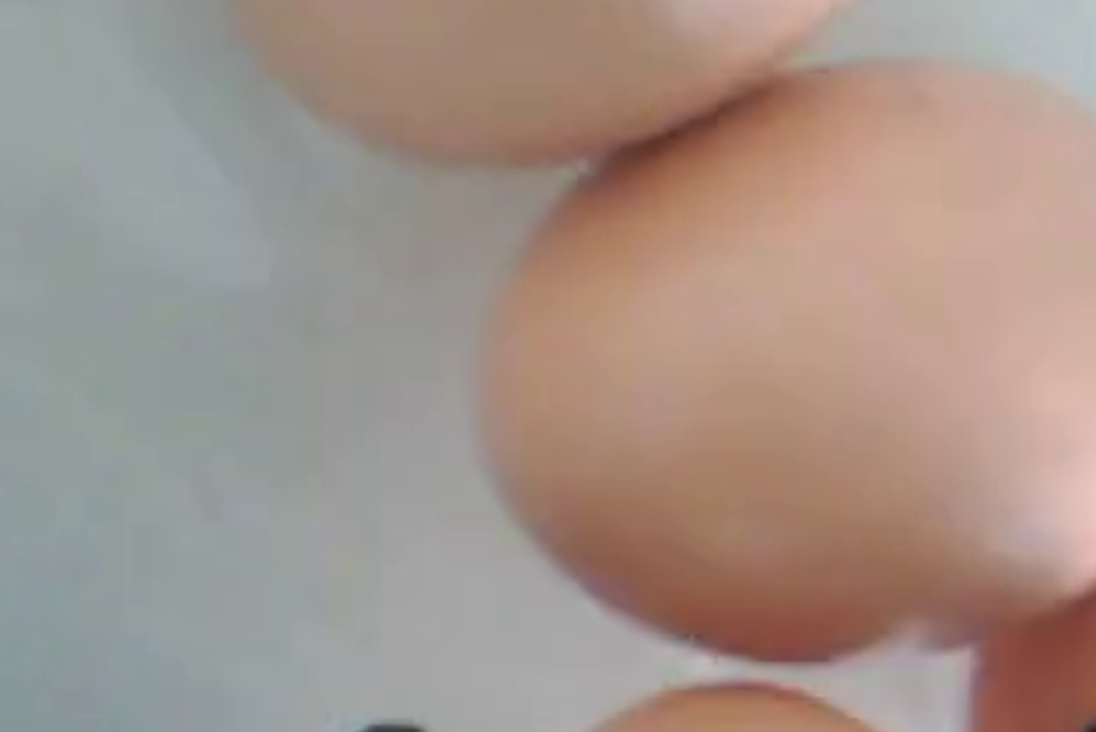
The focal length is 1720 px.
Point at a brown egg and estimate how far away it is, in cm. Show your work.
Pixel: (856, 369)
Edges: (812, 76), (888, 638)
Size in pixels = √((888 - 812)² + (638 - 76)²) = 567 px
Actual size ≈ 3.6 cm
Depth = focal length × actual size / size in pixels = 1720 × 3.6 / 567 = 10.9 cm
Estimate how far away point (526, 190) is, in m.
0.144
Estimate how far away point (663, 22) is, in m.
0.101
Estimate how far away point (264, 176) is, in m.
0.131
